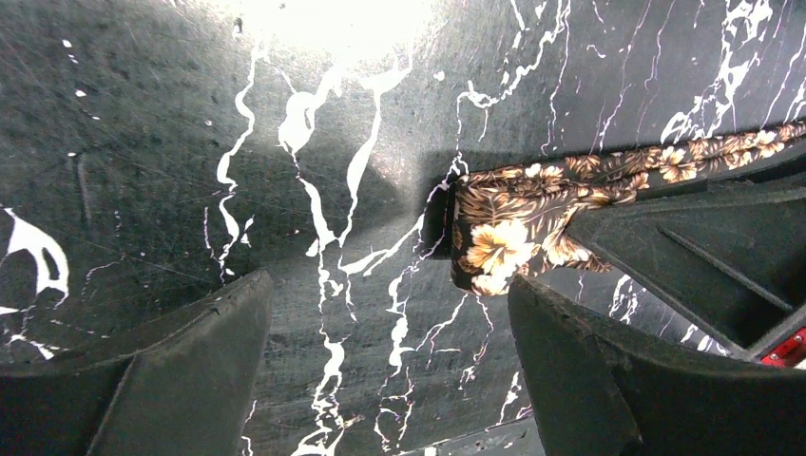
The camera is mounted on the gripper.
- gripper approach distance the fabric at 519,201: 0.031 metres
- the fabric at 519,201 lateral displacement from the gripper axis: 0.051 metres to the right
